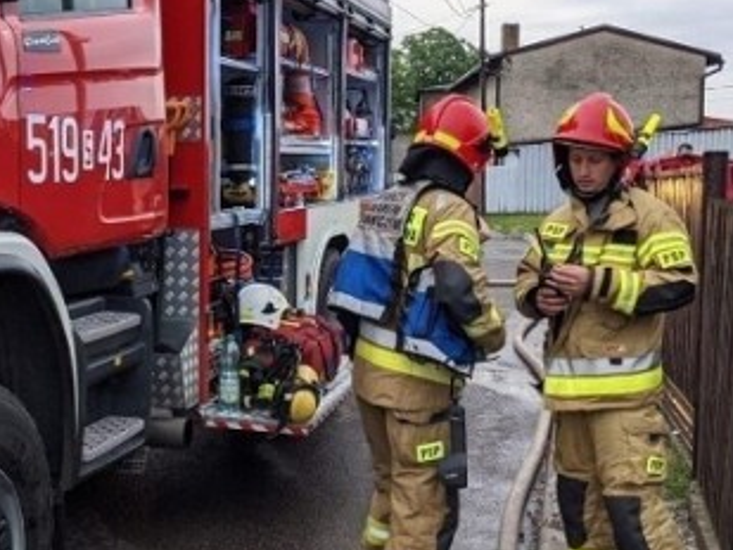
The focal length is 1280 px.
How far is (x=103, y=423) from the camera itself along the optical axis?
4.38 metres

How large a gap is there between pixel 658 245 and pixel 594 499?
0.85 meters

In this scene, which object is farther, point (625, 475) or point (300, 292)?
point (300, 292)

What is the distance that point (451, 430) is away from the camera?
395 centimetres

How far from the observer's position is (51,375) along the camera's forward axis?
3730 millimetres

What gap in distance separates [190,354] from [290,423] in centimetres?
57

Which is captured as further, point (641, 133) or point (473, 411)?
point (473, 411)

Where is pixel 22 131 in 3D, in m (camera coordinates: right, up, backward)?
(-0.96, 0.40, -3.52)

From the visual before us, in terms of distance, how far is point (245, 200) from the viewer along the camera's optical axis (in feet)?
19.3

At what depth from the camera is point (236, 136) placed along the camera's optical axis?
5.90 metres

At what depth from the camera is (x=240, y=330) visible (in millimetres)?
5488

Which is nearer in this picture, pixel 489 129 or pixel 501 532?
pixel 489 129

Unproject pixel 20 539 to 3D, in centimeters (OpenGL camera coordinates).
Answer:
(-95, -72, -344)

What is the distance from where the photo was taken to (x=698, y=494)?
5.51m

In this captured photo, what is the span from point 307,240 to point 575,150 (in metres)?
2.95

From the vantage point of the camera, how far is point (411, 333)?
3822mm

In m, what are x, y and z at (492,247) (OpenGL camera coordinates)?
(2.13, 0.47, -22.10)

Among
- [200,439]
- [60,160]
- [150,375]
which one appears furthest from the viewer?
[200,439]

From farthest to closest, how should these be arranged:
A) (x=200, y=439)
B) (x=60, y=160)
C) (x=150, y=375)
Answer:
1. (x=200, y=439)
2. (x=150, y=375)
3. (x=60, y=160)

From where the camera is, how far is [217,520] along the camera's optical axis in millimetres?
5370

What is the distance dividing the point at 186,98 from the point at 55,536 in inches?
74.1

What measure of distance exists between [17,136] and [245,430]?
205 centimetres

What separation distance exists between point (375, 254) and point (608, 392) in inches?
32.1
